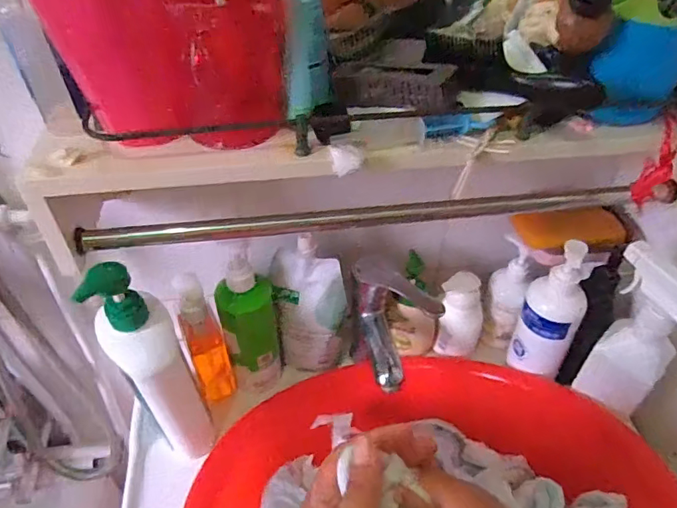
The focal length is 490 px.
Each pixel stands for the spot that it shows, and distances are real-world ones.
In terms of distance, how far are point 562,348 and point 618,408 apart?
0.264 feet

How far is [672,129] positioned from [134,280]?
56.3 cm

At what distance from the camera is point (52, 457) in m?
0.686

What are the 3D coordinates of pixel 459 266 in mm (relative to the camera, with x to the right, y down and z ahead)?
(156, 16, 637)

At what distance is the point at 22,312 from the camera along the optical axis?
21.87 inches

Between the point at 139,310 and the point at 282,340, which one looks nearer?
the point at 139,310

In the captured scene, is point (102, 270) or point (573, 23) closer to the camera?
point (573, 23)

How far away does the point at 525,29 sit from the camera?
409 millimetres

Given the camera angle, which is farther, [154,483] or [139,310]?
[154,483]

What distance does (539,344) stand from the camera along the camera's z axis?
0.574 m

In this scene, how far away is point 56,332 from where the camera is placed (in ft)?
1.941

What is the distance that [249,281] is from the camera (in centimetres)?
53.0

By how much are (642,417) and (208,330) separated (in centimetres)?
53.3

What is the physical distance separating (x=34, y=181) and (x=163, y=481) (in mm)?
373

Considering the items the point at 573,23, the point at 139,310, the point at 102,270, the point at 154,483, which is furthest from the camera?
the point at 154,483

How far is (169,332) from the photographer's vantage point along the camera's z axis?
47.6cm

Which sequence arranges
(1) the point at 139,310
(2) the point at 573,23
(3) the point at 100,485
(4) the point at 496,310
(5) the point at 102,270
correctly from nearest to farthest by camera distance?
(2) the point at 573,23 → (5) the point at 102,270 → (1) the point at 139,310 → (4) the point at 496,310 → (3) the point at 100,485

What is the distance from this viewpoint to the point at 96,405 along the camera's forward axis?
0.677 meters

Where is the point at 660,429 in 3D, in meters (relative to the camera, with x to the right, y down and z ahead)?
(0.373, 0.204, 0.573)

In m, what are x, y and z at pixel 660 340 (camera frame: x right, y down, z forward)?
(0.312, 0.083, 0.479)

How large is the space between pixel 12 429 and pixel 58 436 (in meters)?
0.085

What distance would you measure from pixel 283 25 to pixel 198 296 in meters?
0.291

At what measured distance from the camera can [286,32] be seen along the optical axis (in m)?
0.369
